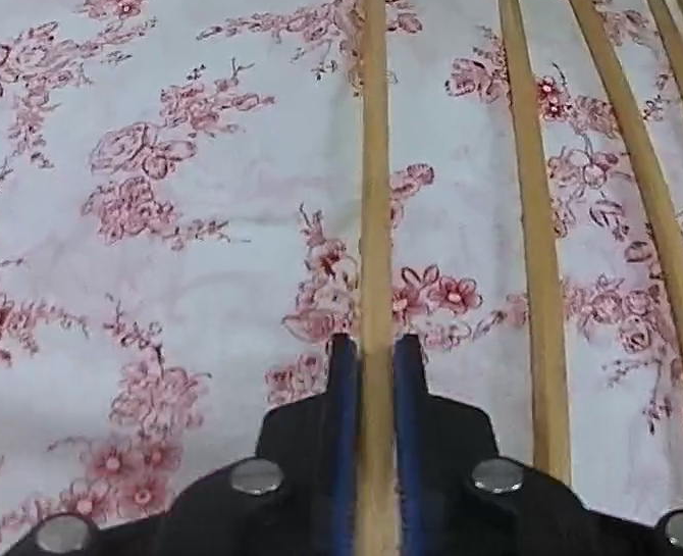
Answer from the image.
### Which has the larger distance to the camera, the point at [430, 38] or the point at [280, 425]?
point at [430, 38]

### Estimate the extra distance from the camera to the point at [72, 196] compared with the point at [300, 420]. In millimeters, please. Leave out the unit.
55

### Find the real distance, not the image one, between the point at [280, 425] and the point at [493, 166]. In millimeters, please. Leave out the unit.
97

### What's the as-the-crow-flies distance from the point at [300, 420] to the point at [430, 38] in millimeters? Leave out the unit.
141

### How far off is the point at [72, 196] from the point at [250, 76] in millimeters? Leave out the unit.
64

